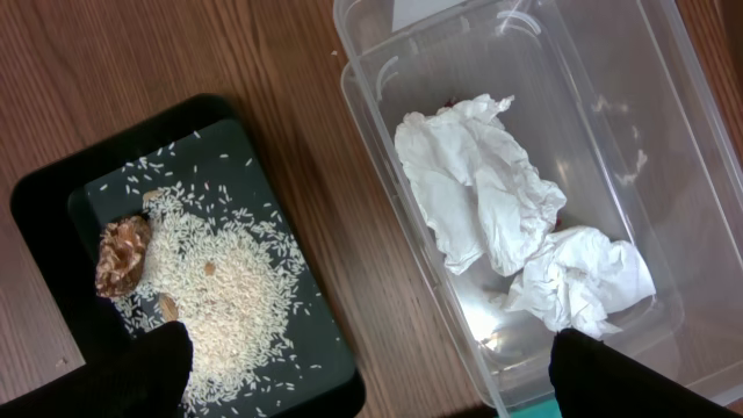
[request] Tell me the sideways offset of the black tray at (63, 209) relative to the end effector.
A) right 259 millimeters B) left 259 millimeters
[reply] B) left 259 millimeters
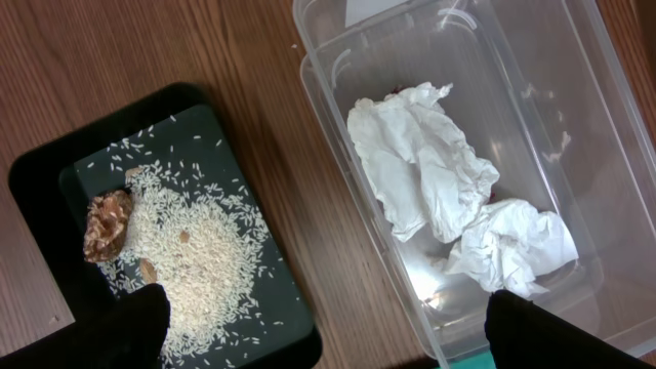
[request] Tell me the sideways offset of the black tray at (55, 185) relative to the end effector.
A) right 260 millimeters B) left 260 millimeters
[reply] B) left 260 millimeters
